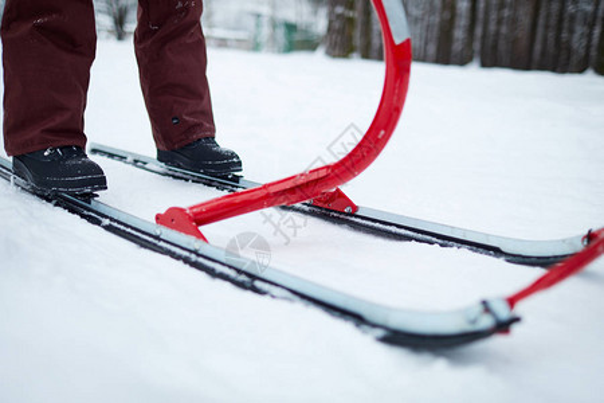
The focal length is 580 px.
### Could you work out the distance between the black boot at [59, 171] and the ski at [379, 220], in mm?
about 870 millimeters

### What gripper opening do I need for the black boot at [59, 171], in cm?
about 12 centimeters

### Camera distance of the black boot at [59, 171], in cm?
about 158 centimeters

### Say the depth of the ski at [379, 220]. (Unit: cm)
about 152 centimeters

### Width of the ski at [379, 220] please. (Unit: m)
about 0.05 meters

